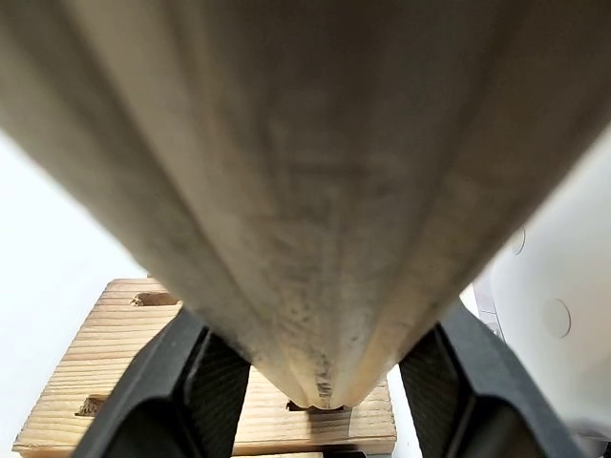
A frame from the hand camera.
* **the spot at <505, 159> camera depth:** 0.033 metres
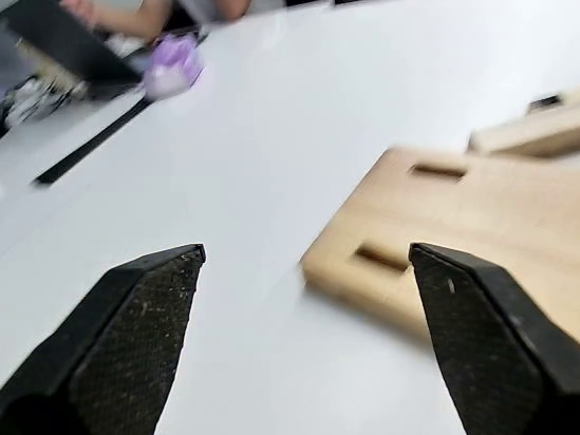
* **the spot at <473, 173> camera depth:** 0.218 metres
